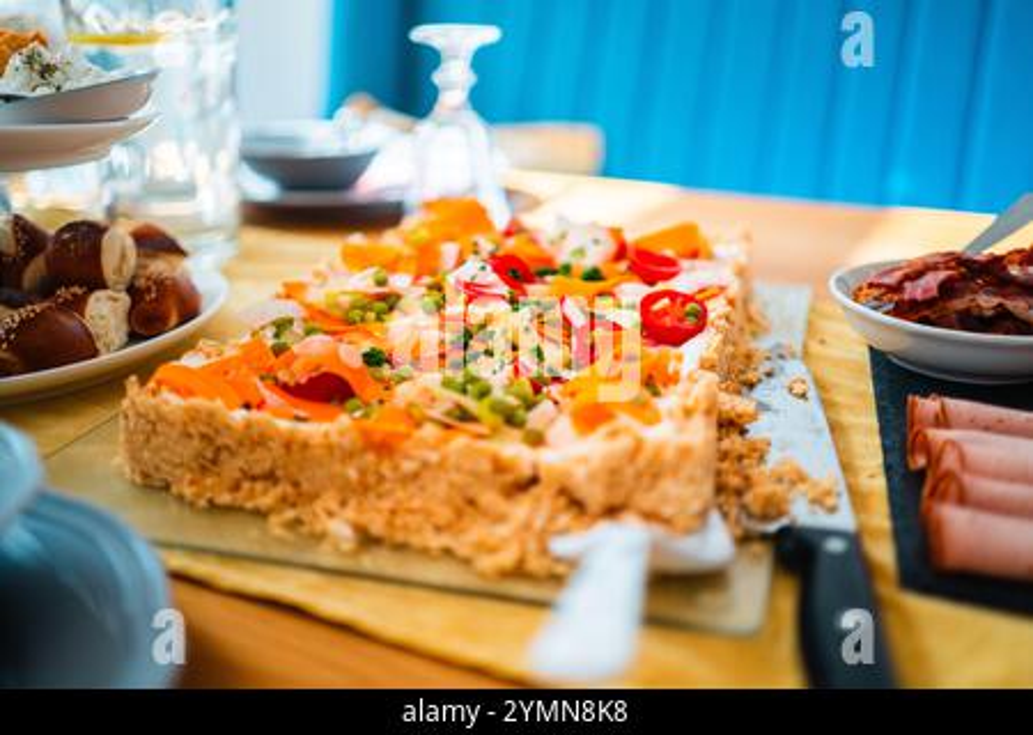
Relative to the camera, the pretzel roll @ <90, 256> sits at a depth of 82.6 cm.
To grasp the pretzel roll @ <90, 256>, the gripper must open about 4.4 cm.
